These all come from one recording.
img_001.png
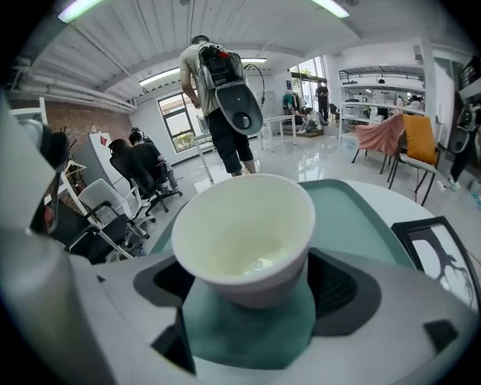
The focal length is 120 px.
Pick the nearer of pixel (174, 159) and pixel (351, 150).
pixel (351, 150)
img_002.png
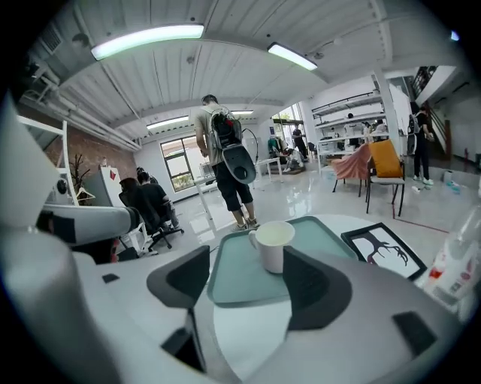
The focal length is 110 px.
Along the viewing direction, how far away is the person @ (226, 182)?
Around 4.3 ft.
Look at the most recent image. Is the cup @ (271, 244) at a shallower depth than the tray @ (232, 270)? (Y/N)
Y
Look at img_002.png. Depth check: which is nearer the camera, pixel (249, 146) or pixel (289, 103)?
It's pixel (289, 103).
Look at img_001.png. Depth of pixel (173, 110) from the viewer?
Roughly 11.2 ft.
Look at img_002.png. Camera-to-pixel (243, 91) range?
The depth is 8.5 ft.
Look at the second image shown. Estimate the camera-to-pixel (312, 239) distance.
The camera is 0.9 ft from pixel (312, 239).
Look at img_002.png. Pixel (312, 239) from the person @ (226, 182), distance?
I'd say 3.7 ft.
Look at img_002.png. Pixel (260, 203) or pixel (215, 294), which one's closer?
Pixel (215, 294) is in front.
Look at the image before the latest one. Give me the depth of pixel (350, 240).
0.3 ft, roughly.
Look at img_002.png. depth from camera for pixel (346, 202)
It's about 4.6 ft away.
